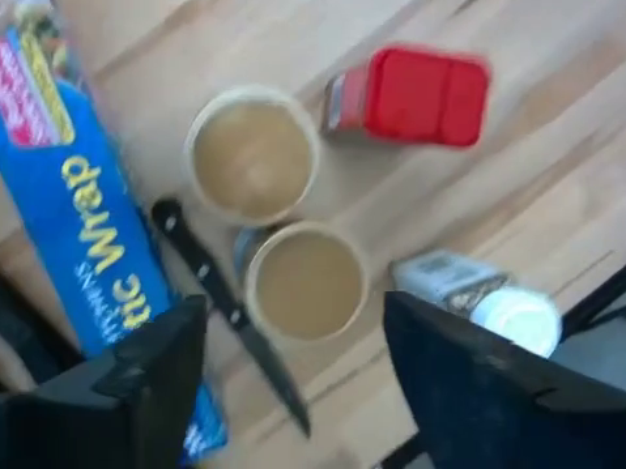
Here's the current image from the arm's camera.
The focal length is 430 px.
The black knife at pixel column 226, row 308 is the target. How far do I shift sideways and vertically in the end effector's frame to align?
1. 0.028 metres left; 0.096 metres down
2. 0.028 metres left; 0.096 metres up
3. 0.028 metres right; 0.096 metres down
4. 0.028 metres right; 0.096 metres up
1
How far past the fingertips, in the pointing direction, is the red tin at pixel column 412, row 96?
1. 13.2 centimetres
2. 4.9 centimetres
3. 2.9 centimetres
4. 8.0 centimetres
1
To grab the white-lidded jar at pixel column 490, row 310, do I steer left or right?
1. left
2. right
2
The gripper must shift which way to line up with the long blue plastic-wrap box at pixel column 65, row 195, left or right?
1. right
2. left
2
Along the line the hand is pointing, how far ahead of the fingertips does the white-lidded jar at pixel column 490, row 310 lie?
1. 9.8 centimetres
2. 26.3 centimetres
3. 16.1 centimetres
1
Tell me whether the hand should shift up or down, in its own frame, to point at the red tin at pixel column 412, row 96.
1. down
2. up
2
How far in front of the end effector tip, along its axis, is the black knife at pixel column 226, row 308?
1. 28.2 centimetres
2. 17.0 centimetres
2
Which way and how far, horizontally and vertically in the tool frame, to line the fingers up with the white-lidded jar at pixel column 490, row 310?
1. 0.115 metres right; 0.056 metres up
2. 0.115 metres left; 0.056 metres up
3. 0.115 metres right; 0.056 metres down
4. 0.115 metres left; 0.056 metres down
3
